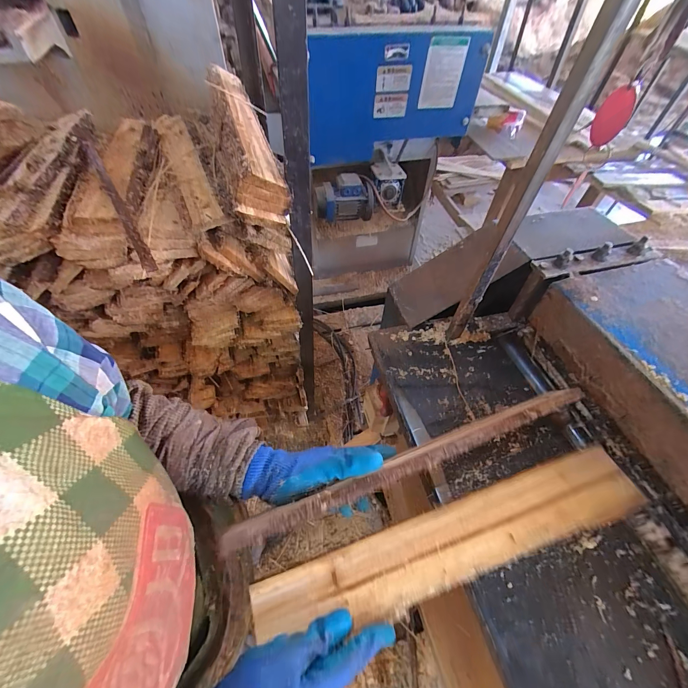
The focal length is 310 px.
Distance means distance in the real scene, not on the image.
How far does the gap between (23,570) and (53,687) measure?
2.23 inches

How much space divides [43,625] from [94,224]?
49.7 centimetres

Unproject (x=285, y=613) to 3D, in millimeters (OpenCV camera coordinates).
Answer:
(-60, 273, 306)

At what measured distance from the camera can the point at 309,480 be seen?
35.3cm

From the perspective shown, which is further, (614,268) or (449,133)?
(449,133)

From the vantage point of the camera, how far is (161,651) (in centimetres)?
20.2

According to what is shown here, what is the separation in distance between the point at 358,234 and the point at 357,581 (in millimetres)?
1559

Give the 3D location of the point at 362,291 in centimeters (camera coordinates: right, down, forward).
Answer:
(10.7, -30.6, 183.6)

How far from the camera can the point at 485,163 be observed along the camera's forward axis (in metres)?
2.113

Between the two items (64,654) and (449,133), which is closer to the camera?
(64,654)

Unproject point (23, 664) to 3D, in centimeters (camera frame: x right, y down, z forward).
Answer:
(-13.7, 13.7, 12.9)

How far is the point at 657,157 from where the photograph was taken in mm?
1329

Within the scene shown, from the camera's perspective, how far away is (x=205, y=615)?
30.2 cm

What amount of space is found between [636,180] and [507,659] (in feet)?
4.954

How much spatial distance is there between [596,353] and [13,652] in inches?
23.99

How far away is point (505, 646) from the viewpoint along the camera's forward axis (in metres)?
0.322

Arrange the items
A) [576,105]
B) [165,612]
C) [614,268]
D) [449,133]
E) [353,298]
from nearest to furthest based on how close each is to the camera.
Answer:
1. [165,612]
2. [576,105]
3. [614,268]
4. [449,133]
5. [353,298]

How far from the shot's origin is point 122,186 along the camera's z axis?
53.2 centimetres

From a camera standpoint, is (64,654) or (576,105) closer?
(64,654)

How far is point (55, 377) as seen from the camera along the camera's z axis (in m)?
0.189

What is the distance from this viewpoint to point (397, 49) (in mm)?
913

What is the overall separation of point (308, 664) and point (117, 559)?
0.208m

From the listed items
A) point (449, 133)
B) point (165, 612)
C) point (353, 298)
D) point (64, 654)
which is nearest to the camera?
point (64, 654)
